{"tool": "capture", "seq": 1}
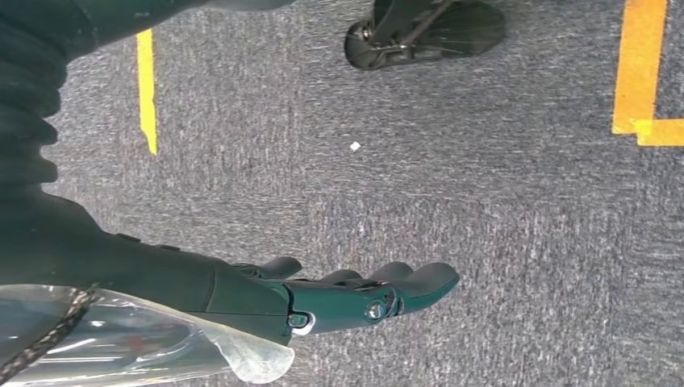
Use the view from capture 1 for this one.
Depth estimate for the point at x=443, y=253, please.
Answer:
54.7 cm
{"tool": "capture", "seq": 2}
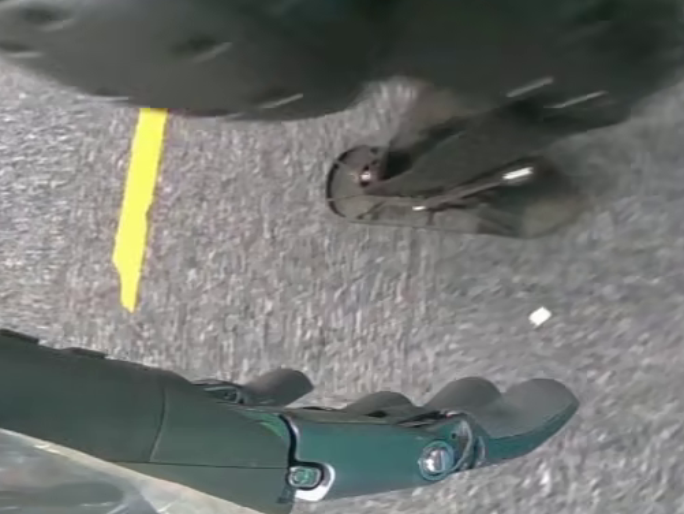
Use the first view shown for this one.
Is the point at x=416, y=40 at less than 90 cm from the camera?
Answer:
yep
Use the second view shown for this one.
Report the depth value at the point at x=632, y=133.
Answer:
54.3 cm
